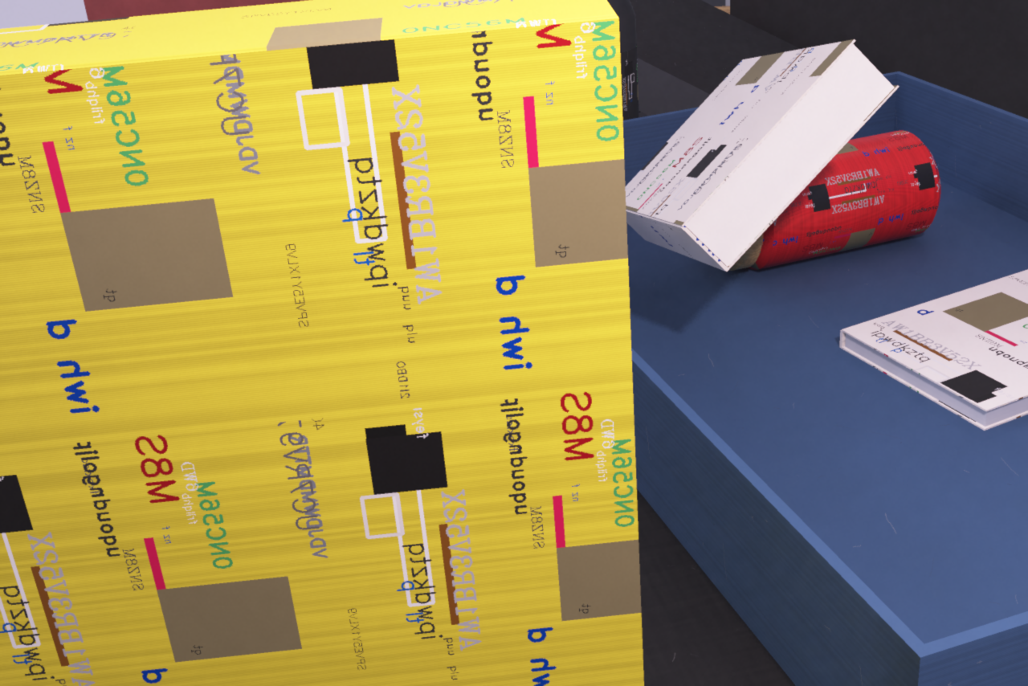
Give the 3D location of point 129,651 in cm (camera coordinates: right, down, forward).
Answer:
(-11.0, 8.8, 35.5)

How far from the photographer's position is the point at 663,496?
60.6 cm

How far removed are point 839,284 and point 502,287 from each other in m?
0.568

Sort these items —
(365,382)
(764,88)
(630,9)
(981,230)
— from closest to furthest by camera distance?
1. (365,382)
2. (764,88)
3. (981,230)
4. (630,9)

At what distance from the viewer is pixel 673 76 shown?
4.252ft

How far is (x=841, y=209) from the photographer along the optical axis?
0.835 meters

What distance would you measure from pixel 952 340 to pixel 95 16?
200.6 centimetres

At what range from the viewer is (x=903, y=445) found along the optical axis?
65.3 cm

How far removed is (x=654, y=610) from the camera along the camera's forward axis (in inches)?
21.82

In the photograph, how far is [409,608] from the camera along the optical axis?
1.164 ft

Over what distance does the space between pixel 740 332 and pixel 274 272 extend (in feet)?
1.702

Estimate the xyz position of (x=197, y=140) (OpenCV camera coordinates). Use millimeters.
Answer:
(-74, -47, 290)

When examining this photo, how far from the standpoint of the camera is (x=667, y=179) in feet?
2.517

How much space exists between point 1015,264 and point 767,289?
0.170m

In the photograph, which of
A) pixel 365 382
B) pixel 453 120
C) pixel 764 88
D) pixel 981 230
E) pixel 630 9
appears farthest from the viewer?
pixel 630 9

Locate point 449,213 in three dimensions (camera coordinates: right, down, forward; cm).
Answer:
(-1.6, -3.2, 30.2)

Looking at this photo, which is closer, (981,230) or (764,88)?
(764,88)

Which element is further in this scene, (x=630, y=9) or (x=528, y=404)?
(x=630, y=9)

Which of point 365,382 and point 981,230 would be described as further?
point 981,230

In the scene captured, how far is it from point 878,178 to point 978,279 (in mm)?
94

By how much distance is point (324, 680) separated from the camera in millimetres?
364

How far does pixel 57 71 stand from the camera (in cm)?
28.1

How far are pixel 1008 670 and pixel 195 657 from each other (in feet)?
0.887
